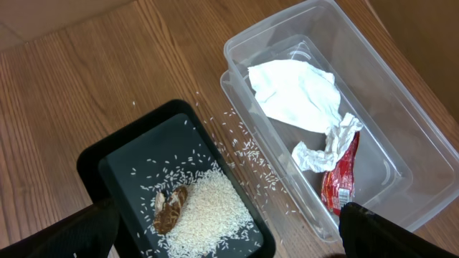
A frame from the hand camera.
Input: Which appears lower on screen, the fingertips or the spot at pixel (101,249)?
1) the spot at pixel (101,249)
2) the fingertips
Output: 1) the spot at pixel (101,249)
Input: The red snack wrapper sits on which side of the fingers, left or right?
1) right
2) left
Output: 1) right
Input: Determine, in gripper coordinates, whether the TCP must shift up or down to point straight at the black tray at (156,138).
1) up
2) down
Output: 2) down
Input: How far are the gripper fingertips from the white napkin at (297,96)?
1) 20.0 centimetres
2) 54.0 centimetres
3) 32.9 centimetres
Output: 3) 32.9 centimetres
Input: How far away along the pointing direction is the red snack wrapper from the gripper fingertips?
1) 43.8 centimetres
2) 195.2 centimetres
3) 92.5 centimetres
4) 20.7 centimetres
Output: 4) 20.7 centimetres
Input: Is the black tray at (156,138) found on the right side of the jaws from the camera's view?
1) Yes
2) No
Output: 2) No
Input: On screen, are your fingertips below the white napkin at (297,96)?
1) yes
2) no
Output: 1) yes
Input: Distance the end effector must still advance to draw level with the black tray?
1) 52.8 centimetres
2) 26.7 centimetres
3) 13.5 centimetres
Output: 2) 26.7 centimetres
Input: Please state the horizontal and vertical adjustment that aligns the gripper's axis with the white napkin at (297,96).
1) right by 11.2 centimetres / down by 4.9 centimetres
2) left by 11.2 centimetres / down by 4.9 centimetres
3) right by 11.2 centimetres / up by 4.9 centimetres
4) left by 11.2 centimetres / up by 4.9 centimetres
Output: 1) right by 11.2 centimetres / down by 4.9 centimetres
